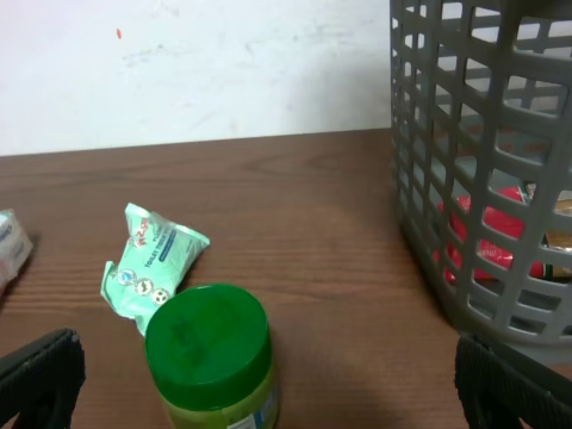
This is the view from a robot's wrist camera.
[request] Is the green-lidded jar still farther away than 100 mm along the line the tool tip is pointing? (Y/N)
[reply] N
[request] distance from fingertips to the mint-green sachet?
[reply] 257 mm
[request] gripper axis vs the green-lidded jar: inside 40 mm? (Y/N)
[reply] N
